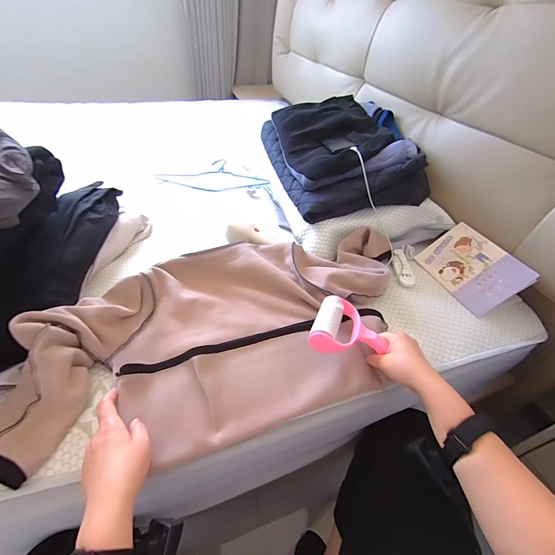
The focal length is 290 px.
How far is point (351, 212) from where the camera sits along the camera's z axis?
71.2cm

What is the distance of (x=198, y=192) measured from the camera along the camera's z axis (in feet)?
3.083

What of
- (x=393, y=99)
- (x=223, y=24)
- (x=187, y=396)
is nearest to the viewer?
(x=187, y=396)

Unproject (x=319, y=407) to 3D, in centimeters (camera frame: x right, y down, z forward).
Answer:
(6.8, 20.8, 47.1)

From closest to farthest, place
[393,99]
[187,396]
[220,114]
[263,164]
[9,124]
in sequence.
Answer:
[187,396], [393,99], [263,164], [9,124], [220,114]

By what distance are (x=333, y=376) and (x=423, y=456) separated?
0.161 metres

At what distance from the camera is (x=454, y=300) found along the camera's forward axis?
25.58 inches

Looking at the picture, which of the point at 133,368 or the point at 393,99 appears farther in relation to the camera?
the point at 393,99

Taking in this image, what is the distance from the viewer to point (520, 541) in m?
0.295

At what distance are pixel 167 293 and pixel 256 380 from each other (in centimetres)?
25.7

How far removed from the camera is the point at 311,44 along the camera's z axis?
1303 millimetres

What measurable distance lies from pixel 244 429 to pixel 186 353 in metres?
0.151

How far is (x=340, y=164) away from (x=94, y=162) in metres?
0.842

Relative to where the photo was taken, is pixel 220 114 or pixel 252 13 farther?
pixel 252 13

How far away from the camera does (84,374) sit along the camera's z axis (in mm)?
456

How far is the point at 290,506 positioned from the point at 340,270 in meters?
0.667

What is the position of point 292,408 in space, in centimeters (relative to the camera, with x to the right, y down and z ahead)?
(2.3, 20.5, 46.1)

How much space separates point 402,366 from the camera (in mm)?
441

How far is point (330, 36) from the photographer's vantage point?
1.188m

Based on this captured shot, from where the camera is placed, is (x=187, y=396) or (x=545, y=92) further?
(x=545, y=92)

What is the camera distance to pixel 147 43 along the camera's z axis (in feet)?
5.846

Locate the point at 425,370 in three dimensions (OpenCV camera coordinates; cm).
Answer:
(21.3, 13.4, 42.4)

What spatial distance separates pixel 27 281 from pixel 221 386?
0.388m
